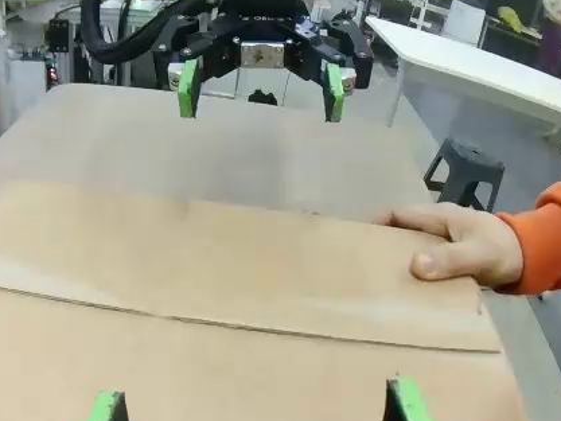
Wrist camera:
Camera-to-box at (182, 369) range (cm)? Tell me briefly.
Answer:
Roughly 22.3 cm from the viewpoint.
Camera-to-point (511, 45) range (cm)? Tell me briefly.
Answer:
Roughly 479.4 cm from the viewpoint.
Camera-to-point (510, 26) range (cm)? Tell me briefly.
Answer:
Roughly 473.3 cm from the viewpoint.
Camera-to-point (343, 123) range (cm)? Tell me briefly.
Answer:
Roughly 80.0 cm from the viewpoint.
